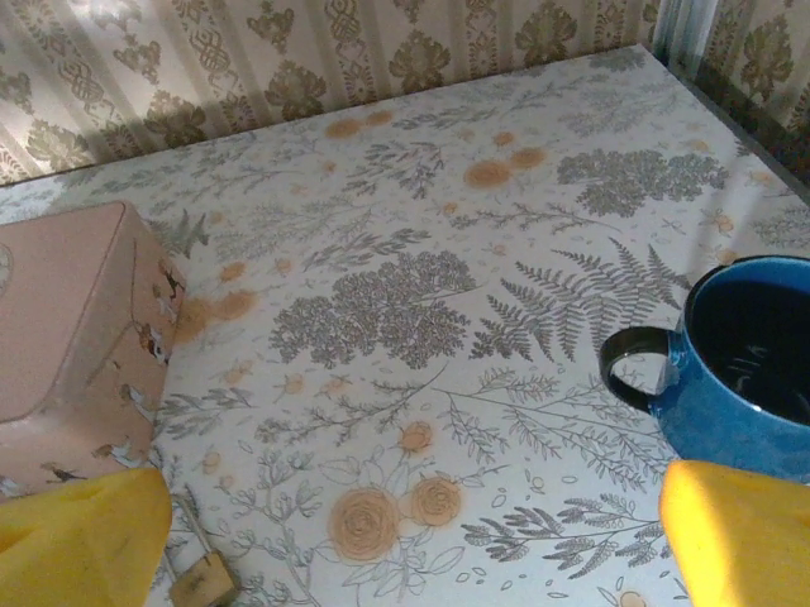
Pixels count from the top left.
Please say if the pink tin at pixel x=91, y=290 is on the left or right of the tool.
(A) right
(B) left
B

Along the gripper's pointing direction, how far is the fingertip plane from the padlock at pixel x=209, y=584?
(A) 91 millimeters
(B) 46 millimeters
A

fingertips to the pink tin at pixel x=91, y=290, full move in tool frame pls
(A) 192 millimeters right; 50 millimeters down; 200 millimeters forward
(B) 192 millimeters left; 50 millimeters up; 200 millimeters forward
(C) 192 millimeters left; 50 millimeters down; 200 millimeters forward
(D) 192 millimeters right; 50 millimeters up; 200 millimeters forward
C

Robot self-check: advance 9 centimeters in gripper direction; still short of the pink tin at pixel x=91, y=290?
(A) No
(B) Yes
B

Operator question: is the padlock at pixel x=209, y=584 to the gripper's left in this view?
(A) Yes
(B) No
A

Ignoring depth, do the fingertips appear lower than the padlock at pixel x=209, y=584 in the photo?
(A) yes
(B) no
B

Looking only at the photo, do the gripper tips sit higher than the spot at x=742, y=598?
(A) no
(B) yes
B

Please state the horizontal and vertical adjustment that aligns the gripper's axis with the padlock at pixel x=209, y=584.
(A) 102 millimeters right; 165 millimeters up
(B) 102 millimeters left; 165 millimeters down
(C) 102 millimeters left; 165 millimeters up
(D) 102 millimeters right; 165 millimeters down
B

